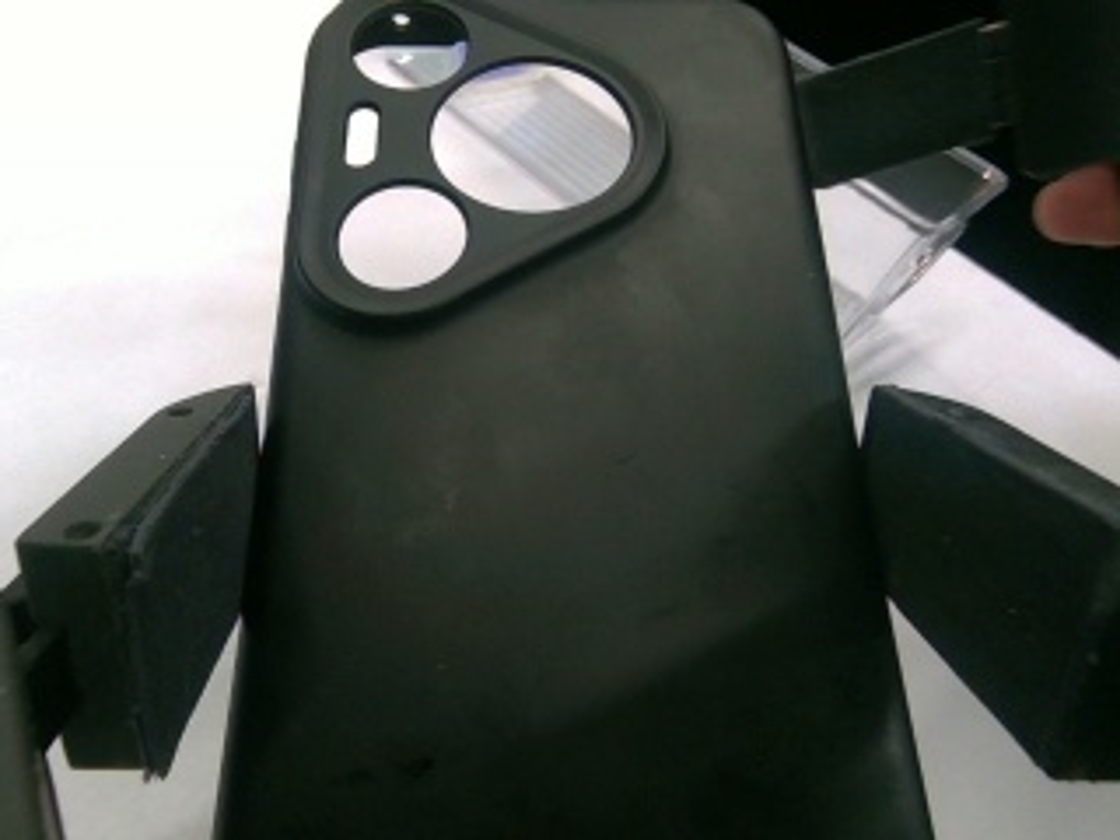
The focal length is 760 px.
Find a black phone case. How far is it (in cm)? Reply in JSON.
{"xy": [565, 652], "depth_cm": 8.2}
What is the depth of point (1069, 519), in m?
0.07
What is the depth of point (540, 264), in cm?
9.6
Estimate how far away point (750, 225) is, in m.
0.10
